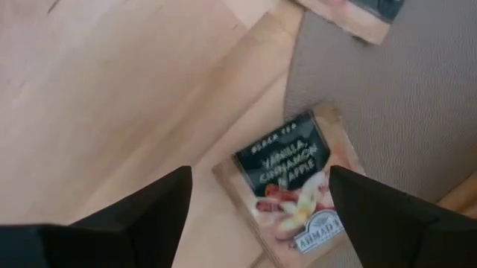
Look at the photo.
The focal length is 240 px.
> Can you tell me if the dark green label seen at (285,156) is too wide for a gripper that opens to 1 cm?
Yes.
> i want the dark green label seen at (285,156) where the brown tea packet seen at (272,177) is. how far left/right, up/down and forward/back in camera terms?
Left: 0.6 cm, down: 1.0 cm, forward: 0.0 cm.
